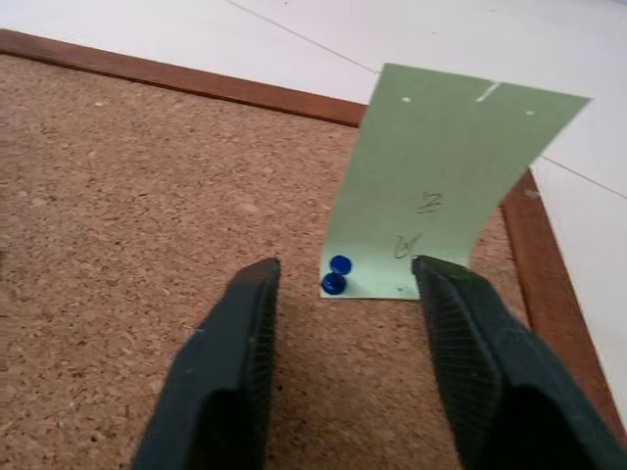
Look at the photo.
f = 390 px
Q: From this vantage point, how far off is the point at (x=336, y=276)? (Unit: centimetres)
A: approximately 11.2 cm
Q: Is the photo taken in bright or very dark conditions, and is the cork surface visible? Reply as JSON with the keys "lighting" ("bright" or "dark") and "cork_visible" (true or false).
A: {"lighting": "bright", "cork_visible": true}
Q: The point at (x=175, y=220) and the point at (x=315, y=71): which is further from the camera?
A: the point at (x=315, y=71)
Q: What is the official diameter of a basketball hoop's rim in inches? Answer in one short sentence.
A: A basketball hoop's rim is 18 inches in diameter.
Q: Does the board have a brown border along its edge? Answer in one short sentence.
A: Yes, a brown border runs along the board's edge.
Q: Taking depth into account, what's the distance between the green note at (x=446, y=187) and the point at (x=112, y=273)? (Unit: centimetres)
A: approximately 9.5 cm
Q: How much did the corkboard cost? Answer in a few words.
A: Can't tell from the photo.
